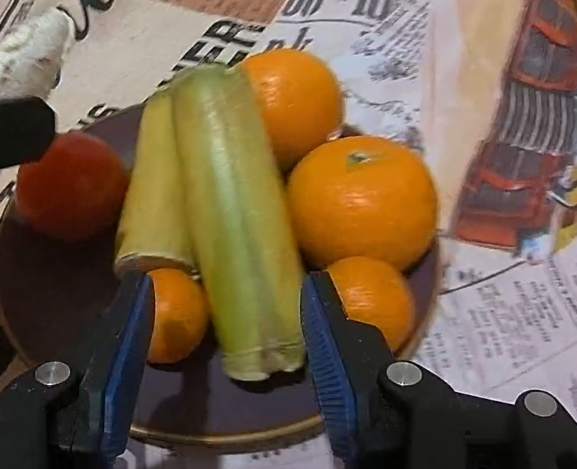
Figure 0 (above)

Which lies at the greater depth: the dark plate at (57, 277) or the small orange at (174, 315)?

The dark plate.

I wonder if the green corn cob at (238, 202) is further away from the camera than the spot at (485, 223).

No.

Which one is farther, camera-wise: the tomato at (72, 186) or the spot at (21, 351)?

The tomato at (72, 186).

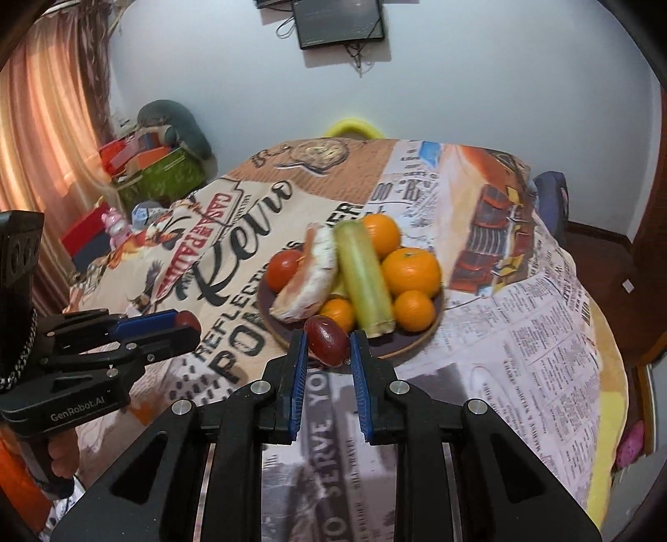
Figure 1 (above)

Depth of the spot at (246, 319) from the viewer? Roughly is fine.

26 cm.

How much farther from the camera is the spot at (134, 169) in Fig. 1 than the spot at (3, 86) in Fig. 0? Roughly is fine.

95 cm.

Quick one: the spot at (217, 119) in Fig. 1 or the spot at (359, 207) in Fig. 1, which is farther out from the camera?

The spot at (217, 119) in Fig. 1.

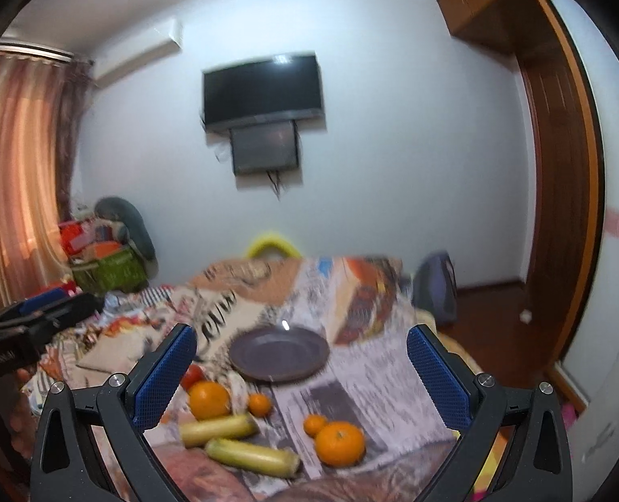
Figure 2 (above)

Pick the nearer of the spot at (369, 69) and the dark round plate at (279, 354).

The dark round plate at (279, 354).

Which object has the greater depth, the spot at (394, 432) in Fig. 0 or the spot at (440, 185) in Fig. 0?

The spot at (440, 185) in Fig. 0.

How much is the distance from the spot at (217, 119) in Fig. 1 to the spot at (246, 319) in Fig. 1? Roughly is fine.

147 cm.

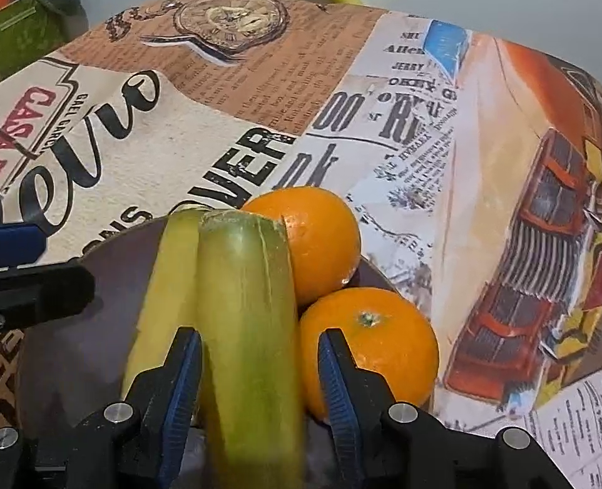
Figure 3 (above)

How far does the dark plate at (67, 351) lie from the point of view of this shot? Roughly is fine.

16 cm.

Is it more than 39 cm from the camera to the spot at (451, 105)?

No.

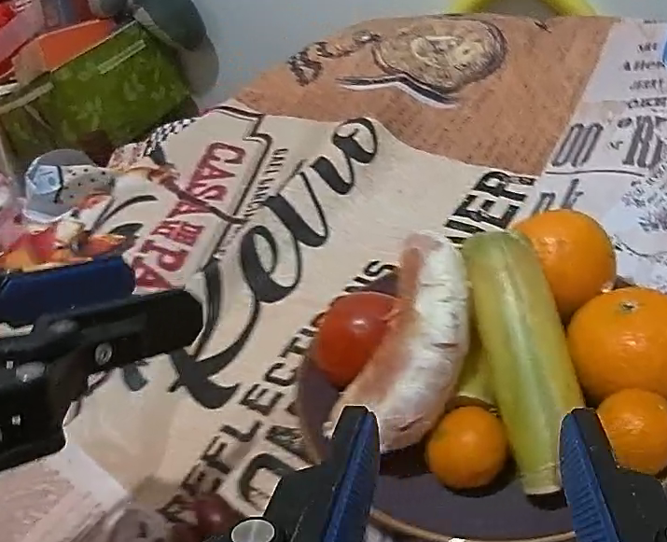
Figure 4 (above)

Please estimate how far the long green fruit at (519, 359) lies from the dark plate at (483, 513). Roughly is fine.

6 cm.

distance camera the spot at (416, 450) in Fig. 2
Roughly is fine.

22 cm.

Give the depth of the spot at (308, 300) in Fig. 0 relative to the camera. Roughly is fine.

11 cm.

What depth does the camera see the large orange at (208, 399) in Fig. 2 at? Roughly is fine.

28 cm.

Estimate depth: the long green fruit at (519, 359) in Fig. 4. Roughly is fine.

21 cm.

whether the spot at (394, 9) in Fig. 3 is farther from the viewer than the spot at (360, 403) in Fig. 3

Yes.

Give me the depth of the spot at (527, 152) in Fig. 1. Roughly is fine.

91 cm.

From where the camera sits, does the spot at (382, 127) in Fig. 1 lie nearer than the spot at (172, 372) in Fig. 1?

No.

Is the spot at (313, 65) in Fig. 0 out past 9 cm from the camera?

Yes.

